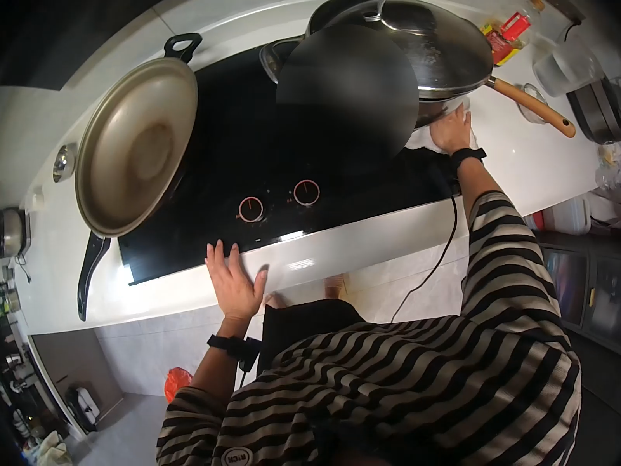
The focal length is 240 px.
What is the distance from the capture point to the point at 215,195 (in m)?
0.56

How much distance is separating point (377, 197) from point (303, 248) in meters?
0.21

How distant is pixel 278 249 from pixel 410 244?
245 millimetres

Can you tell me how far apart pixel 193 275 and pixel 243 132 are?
35.4 cm

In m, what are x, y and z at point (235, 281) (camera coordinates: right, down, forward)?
(-0.134, 0.084, 0.402)

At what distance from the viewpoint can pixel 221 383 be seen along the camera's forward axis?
299 mm

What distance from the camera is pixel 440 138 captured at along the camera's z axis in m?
0.37

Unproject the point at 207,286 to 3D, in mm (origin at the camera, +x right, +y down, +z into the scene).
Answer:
(-208, 105, 441)

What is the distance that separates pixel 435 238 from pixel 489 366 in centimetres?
31.3

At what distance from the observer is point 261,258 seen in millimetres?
435

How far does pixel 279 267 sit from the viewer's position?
0.43 metres

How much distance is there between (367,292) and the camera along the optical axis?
1.20m

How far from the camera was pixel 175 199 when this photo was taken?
20.33 inches

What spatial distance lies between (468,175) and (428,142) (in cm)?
12.0

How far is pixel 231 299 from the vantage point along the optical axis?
0.41 metres

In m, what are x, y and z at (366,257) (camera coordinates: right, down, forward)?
(0.101, 0.045, 0.427)

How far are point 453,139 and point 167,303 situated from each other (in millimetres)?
680

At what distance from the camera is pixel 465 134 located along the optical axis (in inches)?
14.75
